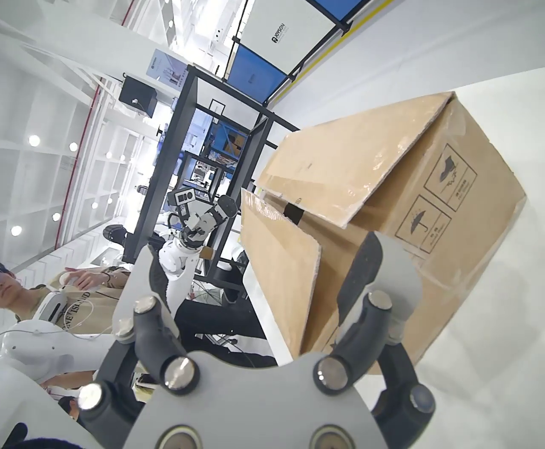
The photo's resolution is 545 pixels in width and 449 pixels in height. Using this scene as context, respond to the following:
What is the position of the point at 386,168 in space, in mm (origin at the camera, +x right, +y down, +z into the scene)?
(82, -38, 139)

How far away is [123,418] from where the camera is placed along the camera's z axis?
0.177 feet

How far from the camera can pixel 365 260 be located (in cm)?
8.8

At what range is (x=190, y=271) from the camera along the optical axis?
581 mm

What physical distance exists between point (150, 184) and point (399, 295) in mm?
882

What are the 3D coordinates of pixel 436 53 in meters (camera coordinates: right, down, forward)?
(0.963, -0.975, 1.048)

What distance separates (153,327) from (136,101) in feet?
12.713

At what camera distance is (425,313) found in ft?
0.636

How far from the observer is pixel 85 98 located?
368.2cm

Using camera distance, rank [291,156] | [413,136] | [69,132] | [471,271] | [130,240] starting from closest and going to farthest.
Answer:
[413,136] < [471,271] < [291,156] < [130,240] < [69,132]

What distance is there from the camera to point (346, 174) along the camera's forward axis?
16.8cm

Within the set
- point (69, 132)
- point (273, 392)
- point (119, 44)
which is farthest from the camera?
point (69, 132)

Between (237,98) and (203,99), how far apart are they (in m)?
3.170

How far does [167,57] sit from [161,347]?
12.748 ft

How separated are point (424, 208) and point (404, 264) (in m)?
0.098

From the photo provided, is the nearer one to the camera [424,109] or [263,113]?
[424,109]

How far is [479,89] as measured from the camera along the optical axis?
25.0 cm

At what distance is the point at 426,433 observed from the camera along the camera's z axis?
0.196 m

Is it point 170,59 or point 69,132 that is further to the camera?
point 69,132

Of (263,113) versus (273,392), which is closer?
(273,392)

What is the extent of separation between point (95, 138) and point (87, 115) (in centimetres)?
52.6

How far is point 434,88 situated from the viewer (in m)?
0.992

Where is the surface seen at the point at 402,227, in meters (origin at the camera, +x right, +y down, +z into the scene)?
(0.099, 0.003, 0.149)
